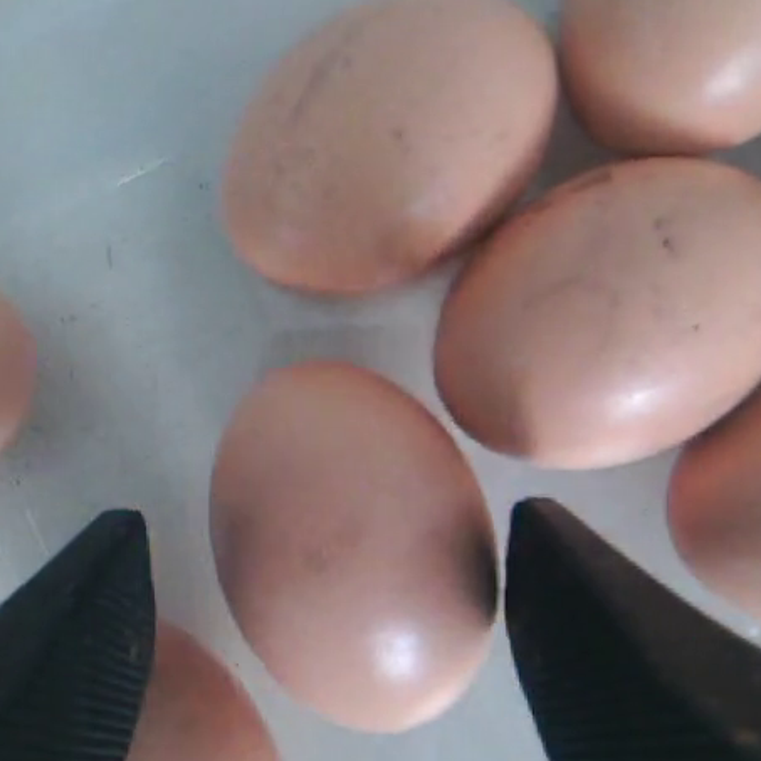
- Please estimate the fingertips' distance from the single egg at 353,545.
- 1.4 cm
